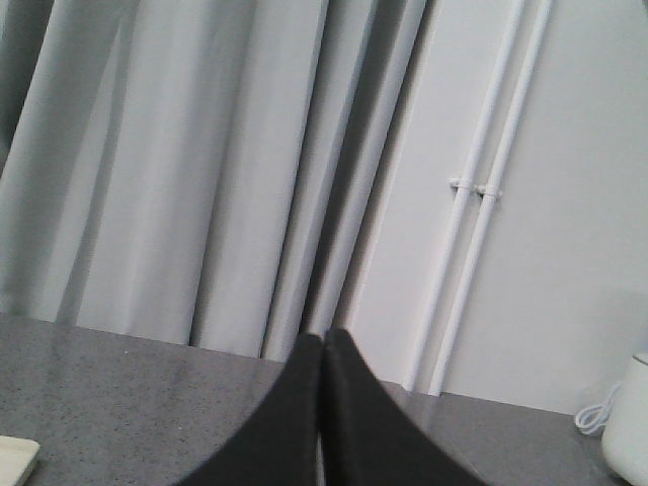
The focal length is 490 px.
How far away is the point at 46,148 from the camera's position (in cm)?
67.6

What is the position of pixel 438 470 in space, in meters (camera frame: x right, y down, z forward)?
(0.014, 0.031, 0.065)

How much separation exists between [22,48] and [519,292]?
2.730 ft

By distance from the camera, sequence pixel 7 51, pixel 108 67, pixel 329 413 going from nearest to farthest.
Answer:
pixel 329 413 → pixel 7 51 → pixel 108 67

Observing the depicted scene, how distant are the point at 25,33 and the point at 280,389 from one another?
0.751 metres

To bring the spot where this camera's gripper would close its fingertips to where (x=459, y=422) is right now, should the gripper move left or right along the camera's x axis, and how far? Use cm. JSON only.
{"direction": "right", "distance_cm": 19.2}

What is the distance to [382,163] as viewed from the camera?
0.793 meters

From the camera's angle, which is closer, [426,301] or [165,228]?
[165,228]

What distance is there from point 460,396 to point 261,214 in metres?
0.460

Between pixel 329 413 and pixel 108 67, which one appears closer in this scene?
pixel 329 413

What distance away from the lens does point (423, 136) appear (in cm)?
78.3

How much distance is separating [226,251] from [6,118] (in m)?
0.339

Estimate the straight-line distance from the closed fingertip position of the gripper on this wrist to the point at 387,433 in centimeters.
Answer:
4.4

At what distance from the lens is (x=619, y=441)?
66.0 centimetres

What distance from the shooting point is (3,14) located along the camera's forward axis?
630 mm

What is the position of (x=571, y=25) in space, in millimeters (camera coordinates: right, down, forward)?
(385, -325, 789)

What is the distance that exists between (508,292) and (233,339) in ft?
1.527

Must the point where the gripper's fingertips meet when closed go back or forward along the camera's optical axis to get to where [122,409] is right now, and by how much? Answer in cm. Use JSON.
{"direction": "forward", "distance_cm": 40.1}

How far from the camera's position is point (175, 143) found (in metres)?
0.701

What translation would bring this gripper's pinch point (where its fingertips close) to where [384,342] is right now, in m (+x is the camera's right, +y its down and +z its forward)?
(0.093, 0.150, 0.699)

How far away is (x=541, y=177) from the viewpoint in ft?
2.696

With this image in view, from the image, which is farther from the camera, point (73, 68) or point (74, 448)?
point (73, 68)

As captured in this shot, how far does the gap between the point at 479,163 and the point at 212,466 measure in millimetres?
789

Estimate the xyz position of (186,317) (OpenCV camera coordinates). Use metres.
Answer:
(-0.212, 0.129, 0.749)

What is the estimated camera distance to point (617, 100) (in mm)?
821

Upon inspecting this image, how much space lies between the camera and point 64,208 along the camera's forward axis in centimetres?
70.7

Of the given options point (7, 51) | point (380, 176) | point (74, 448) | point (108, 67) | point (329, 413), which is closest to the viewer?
point (329, 413)
